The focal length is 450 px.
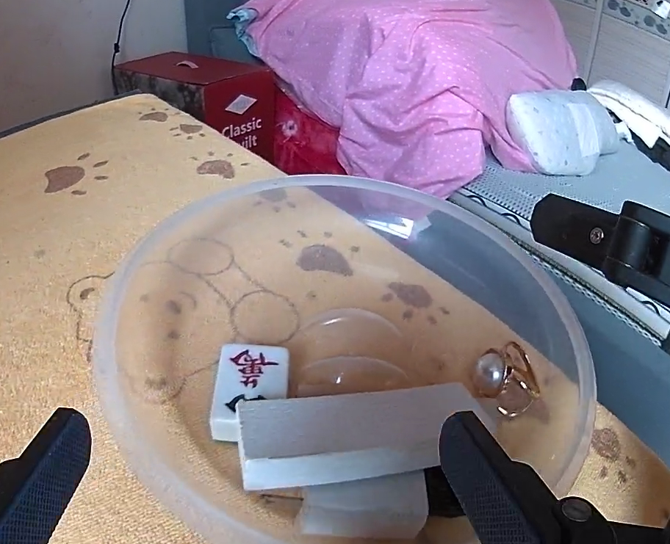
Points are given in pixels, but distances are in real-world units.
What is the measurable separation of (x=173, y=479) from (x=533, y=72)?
149.8 centimetres

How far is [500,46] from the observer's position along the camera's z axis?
111.6cm

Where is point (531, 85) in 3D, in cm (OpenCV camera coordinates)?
(63.0, -57.4, 123.7)

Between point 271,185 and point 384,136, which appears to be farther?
point 384,136

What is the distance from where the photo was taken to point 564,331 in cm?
20.5

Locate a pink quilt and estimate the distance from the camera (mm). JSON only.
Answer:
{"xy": [416, 59], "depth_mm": 998}

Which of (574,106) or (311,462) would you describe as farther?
(574,106)

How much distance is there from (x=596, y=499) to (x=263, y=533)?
156 millimetres

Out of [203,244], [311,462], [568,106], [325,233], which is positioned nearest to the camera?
[311,462]

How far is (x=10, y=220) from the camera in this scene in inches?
10.07

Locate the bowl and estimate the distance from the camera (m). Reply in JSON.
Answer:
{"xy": [339, 236], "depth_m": 0.287}

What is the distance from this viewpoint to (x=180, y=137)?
1.242 ft

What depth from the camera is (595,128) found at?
123.1 cm

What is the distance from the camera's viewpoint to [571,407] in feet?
0.567

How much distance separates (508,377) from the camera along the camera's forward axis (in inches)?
7.47

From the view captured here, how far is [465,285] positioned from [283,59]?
4.021 ft

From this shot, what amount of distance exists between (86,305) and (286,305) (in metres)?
0.107

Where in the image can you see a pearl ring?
[502, 379]

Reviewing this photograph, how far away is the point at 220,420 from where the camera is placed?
0.521 feet

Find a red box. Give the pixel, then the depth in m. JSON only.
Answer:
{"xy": [218, 89], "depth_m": 1.141}

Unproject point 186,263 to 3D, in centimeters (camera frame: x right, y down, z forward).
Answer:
(-8.4, -0.5, 24.7)

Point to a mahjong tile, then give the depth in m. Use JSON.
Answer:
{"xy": [245, 386], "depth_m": 0.169}
